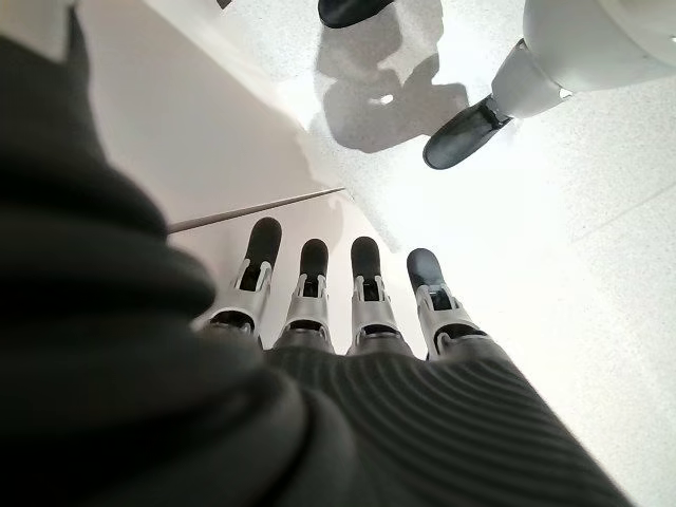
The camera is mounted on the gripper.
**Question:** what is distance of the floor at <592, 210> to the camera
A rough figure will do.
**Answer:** 49 centimetres

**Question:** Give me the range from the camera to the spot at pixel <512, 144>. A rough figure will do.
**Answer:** 50 centimetres

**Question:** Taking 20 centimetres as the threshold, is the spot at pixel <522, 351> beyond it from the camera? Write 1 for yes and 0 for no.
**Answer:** 1

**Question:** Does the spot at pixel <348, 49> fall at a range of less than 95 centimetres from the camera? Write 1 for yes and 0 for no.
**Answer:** 1

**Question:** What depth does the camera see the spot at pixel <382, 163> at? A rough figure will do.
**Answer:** 54 centimetres

